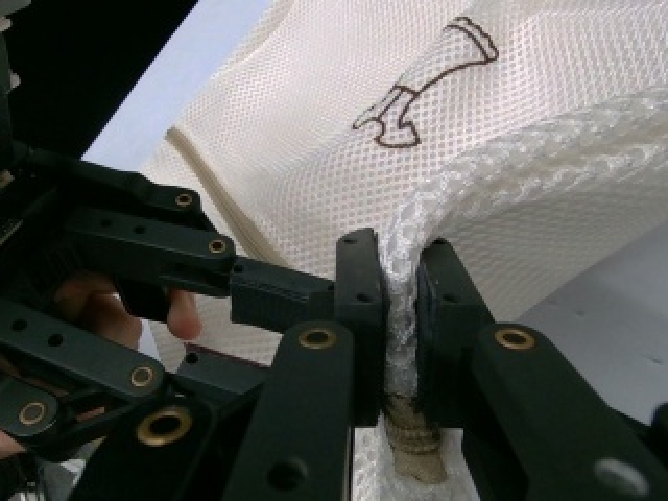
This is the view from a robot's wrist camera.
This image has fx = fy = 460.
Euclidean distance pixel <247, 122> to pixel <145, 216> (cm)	19.0
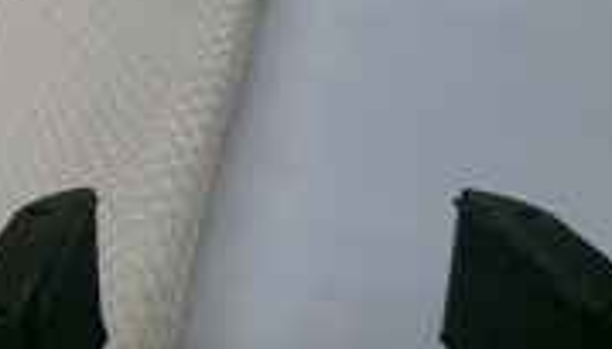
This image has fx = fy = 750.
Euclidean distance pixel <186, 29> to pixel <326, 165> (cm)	6.4
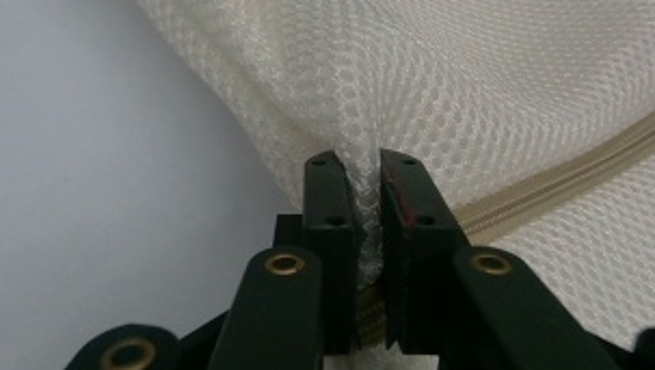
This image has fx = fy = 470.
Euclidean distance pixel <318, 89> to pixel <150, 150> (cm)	7.1
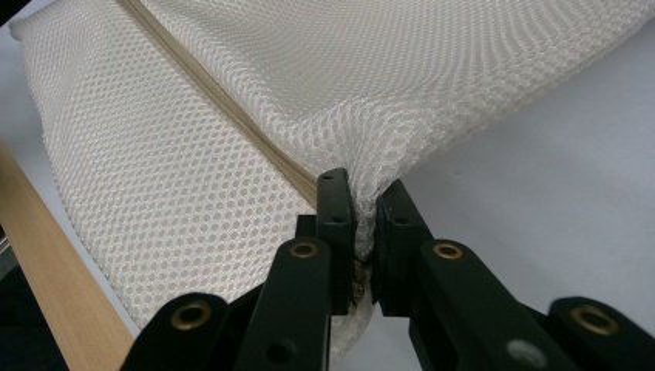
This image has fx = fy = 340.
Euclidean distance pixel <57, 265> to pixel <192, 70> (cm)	17.7
